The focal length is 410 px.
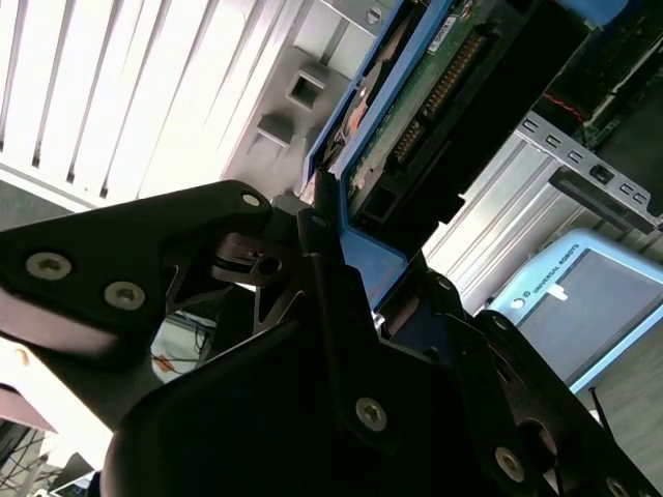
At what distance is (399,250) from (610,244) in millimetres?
479

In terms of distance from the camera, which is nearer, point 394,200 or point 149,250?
point 149,250

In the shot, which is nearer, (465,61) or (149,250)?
(149,250)

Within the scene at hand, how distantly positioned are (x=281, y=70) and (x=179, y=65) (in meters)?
0.105

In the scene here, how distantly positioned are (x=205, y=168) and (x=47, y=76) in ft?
0.598

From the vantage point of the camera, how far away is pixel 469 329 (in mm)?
101

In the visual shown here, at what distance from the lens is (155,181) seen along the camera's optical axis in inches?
19.19

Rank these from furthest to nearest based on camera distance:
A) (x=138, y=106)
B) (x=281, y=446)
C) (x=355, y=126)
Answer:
(x=138, y=106), (x=355, y=126), (x=281, y=446)

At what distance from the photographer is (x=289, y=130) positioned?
0.444 m

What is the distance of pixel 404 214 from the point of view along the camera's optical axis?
0.428 feet

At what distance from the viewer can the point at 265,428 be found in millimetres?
63

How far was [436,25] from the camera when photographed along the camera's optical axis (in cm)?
13.0

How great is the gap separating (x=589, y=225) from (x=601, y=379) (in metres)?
1.765

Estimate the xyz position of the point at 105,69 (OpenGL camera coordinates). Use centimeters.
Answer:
(-23.4, 18.3, -42.2)

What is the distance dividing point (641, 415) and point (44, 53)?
2.621m

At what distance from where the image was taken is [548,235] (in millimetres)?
524

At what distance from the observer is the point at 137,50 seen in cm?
41.2

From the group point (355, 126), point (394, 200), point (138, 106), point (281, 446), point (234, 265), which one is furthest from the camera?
point (138, 106)

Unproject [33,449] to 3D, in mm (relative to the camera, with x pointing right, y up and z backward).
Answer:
(-1375, -946, -1881)

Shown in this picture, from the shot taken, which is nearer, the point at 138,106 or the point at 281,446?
the point at 281,446

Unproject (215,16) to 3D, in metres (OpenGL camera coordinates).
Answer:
(-0.111, 0.225, -0.396)

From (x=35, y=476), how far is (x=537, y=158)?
8.482 ft

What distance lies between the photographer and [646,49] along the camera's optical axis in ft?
1.100
